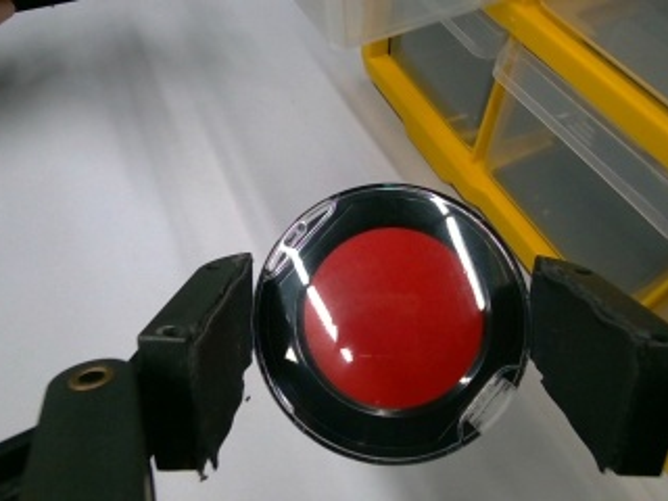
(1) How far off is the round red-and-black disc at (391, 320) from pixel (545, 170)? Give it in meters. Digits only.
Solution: 0.179
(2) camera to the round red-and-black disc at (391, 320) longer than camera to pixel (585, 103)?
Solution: Nope
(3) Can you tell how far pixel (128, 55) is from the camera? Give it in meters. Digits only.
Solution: 0.379
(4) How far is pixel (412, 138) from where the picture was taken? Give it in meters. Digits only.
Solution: 0.315
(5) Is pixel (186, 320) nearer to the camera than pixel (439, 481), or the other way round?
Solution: pixel (186, 320)
